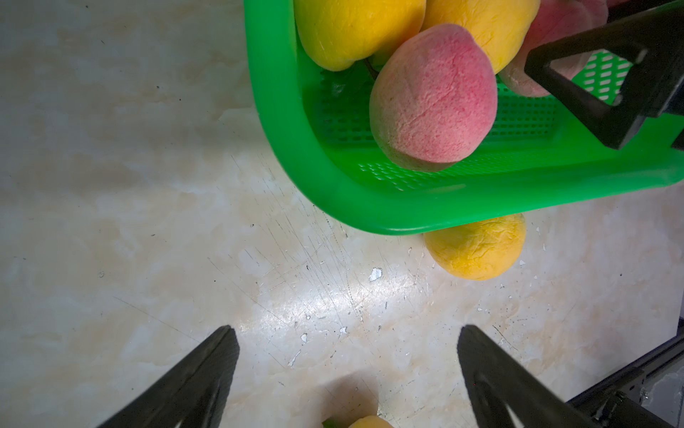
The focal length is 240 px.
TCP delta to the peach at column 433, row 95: right: 0.04 m, up: 0.08 m, forward: 0.06 m
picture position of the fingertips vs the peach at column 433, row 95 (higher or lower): lower
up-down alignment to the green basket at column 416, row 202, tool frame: up: 0.04 m
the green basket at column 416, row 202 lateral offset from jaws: right: 0.03 m
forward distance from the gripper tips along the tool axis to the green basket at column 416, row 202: 0.04 m
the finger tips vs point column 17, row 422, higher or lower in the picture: higher
